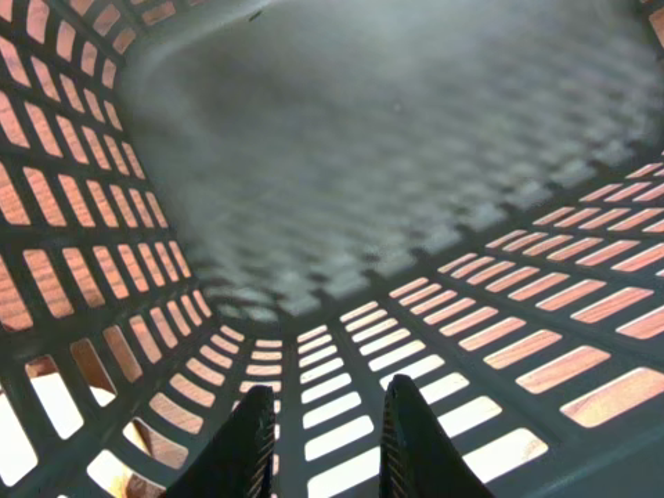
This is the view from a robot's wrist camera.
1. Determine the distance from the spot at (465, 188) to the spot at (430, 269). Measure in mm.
62mm.
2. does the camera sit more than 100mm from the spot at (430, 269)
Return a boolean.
True
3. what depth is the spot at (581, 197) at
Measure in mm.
325mm.
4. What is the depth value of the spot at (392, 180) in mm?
317mm.
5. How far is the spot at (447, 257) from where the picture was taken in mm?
319mm.
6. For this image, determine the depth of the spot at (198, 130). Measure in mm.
300mm.
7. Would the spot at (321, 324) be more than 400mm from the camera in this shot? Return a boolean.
False
